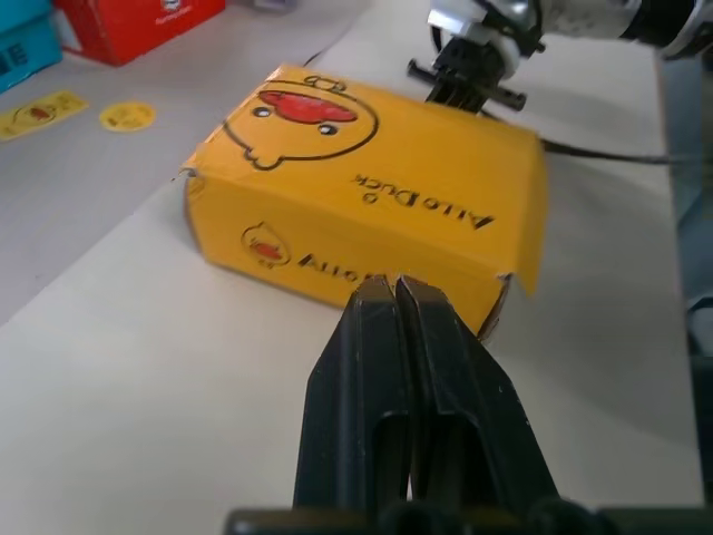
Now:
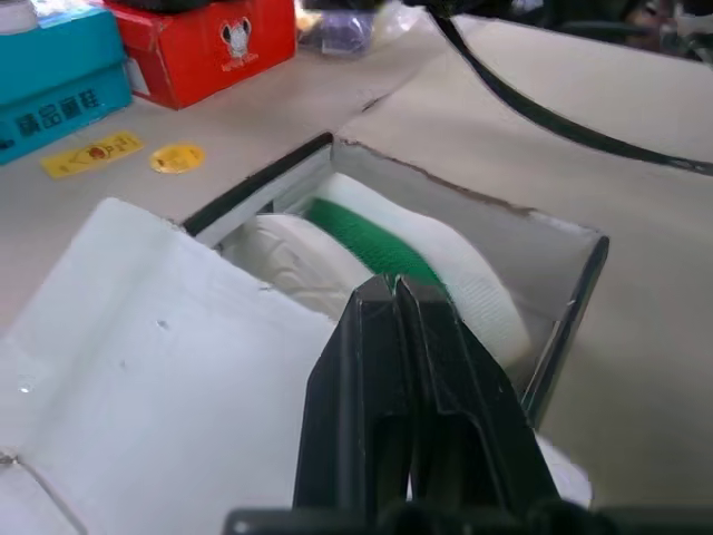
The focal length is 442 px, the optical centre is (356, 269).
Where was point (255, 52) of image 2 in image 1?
[187, 4]
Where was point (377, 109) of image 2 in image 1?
[316, 64]
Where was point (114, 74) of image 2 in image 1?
[41, 27]
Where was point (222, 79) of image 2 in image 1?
[156, 34]
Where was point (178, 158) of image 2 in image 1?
[129, 117]
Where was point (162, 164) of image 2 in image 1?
[113, 123]
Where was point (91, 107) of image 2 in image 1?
[21, 63]
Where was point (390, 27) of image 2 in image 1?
out of view
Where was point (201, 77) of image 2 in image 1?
[135, 31]
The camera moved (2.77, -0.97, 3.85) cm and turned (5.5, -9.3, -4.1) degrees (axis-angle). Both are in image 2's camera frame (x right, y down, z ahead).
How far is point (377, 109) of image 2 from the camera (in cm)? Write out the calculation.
Match in image 1: (316, 64)
Lens distortion: small
Without the rotation = (316, 64) rotated by (-5.5, 9.3, 4.1) degrees = (401, 114)
Shift in x = 401 - 377 = 24 px
Pixels from centre = 401 - 356 = 45 px
Depth = (focal length * move right - pixels from centre * move ahead) / shift = (442 * 2.77 - 45 * 3.85) / 24 = (1224.34 - 173.25) / 24 = 1051.09 / 24 = 43.8 cm
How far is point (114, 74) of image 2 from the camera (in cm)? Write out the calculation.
Match in image 1: (41, 27)
Lens distortion: small
Without the rotation = (41, 27) rotated by (-5.5, 9.3, 4.1) degrees = (163, 81)
Shift in x = 163 - 114 = 49 px
Pixels from centre = 163 - 356 = -193 px
Depth = (focal length * move right - pixels from centre * move ahead) / shift = (442 * 2.77 - (-193) * 3.85) / 49 = (1224.34 - (-743.05)) / 49 = 1967.39 / 49 = 40.2 cm
